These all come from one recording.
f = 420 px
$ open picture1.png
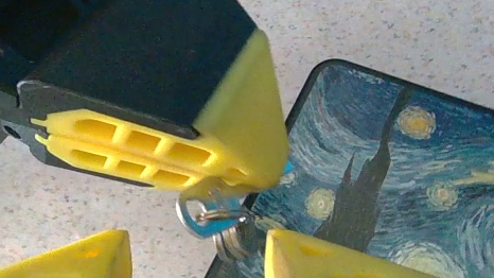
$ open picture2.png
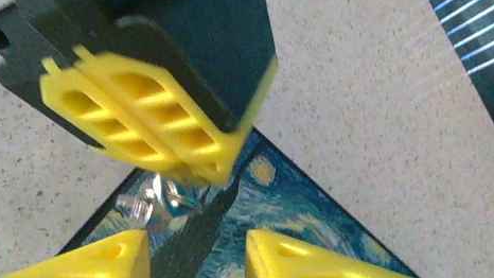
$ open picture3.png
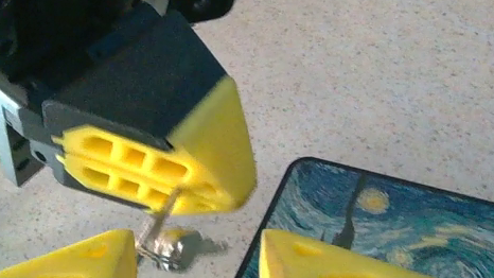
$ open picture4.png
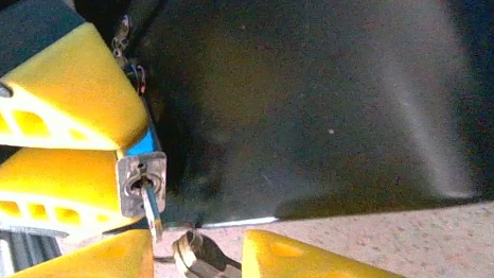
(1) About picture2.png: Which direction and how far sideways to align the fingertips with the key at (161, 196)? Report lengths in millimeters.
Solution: 18 left
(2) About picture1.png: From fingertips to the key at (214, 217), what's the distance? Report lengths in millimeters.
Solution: 16
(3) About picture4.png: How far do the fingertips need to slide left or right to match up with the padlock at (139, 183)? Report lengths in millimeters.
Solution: 17 left
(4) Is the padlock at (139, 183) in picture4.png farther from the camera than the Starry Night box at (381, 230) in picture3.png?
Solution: No
